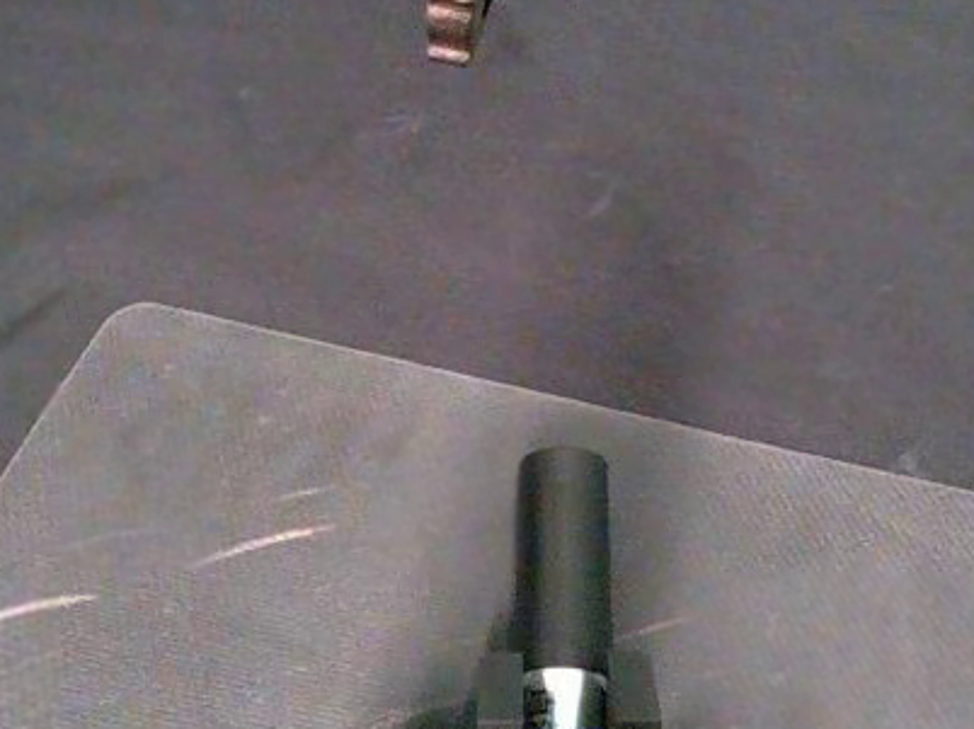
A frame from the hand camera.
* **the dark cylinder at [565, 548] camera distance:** 16 centimetres
